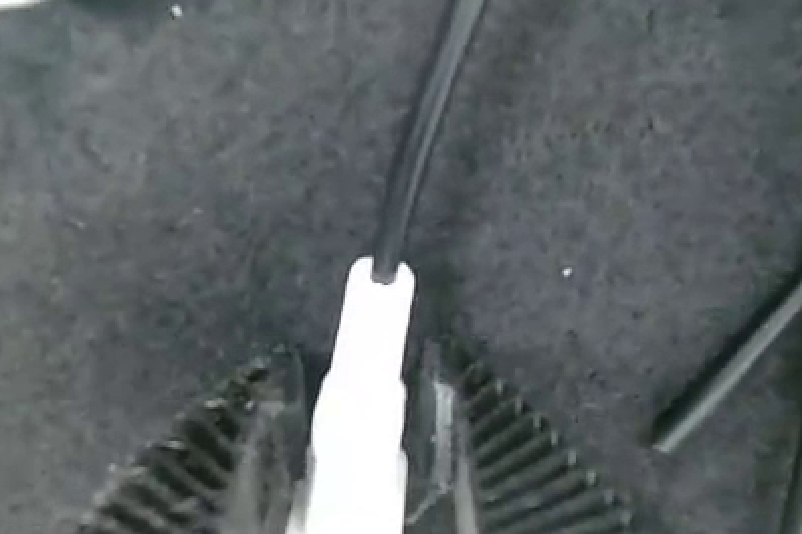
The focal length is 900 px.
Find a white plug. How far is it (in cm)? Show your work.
Location: (345, 525)
Edge pixels: (312, 443), (403, 451)
Apparent size = √((403 − 312)² + (451 − 443)²) = 91 px
Actual size ≈ 1.2 cm
Distance from the camera = focal length × actual size / apparent size = 900 × 1.2 / 91 = 11.9 cm
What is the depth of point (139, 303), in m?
0.115
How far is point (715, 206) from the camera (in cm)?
11.1
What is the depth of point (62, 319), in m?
0.115
